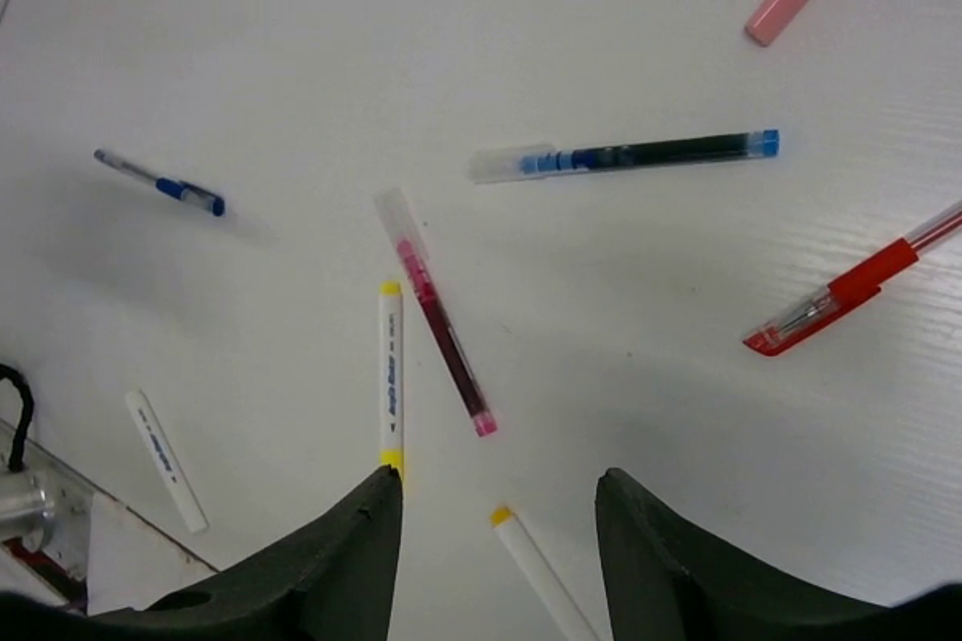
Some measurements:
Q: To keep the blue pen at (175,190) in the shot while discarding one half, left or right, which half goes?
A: Right.
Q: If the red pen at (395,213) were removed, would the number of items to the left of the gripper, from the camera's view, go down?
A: Yes.
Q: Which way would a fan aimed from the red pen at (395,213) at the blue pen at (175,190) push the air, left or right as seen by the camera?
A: Left.
